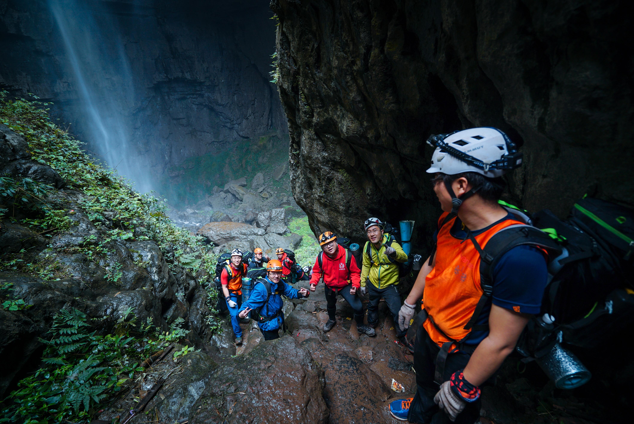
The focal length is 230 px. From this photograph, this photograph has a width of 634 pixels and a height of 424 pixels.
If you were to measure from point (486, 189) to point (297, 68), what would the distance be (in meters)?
5.13

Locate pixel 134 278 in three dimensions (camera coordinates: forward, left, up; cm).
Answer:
(455, 354, -129)

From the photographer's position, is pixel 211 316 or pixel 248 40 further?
pixel 248 40

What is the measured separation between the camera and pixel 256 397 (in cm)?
226

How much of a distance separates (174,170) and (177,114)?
7.99 meters

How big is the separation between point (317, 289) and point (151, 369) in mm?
4494

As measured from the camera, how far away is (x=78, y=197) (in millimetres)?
5574

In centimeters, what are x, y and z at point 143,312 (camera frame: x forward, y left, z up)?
(397, 295, -170)

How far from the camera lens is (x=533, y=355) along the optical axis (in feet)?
5.08

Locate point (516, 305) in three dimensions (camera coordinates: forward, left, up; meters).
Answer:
(1.32, -1.13, -0.52)

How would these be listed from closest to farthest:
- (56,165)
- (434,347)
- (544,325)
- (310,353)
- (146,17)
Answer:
1. (544,325)
2. (434,347)
3. (310,353)
4. (56,165)
5. (146,17)

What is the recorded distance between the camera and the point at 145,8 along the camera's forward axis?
27531mm

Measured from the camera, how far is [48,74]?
79.2 feet

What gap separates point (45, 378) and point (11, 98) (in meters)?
33.5

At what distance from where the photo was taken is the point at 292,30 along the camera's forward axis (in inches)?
188

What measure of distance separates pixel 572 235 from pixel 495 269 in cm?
49

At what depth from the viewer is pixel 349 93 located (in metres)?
4.09

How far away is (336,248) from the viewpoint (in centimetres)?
442

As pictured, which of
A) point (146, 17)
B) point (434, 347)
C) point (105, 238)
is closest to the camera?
point (434, 347)

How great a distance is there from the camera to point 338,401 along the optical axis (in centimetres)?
282

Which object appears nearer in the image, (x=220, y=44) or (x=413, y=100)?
(x=413, y=100)

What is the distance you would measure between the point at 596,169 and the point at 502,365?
3068 mm
